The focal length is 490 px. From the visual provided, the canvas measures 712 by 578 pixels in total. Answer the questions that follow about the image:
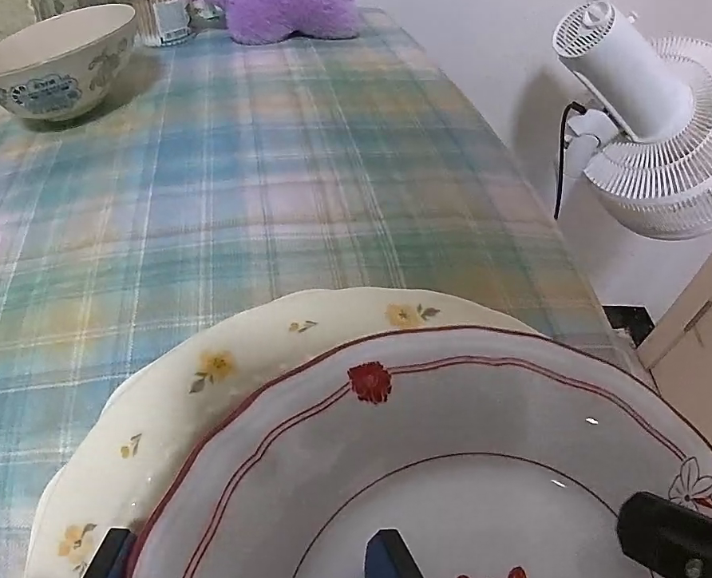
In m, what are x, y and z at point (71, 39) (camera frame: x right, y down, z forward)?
(-0.207, -0.219, 0.314)

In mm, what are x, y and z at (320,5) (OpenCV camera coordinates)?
(-17, -261, 395)

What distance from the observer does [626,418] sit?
5.37 inches

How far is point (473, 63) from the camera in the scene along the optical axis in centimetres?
61.6

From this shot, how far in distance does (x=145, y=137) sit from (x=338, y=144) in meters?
0.124

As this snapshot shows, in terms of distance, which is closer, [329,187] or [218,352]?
[218,352]

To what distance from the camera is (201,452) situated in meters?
0.106

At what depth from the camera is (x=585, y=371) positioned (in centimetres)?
14.2

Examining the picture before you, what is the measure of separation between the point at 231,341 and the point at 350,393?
0.042 m

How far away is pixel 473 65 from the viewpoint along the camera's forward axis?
62.0cm

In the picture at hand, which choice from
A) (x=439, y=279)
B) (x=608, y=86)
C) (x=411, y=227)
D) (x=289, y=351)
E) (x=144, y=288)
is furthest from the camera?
(x=608, y=86)

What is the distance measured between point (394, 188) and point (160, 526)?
0.222 metres

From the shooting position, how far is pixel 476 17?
1.844ft

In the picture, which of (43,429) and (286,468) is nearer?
(286,468)

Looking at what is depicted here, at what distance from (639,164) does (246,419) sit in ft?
1.842

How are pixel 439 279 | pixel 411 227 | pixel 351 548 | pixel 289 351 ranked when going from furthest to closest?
pixel 411 227
pixel 439 279
pixel 289 351
pixel 351 548

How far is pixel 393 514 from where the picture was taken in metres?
0.127

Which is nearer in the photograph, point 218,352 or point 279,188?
point 218,352

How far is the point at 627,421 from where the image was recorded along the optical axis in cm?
13.6

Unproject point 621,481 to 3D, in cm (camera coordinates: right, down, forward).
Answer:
(8.9, 5.4, 13.4)

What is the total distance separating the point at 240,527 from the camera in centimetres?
10.2

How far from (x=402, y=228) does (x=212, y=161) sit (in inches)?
4.65

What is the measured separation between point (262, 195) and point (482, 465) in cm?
18.0
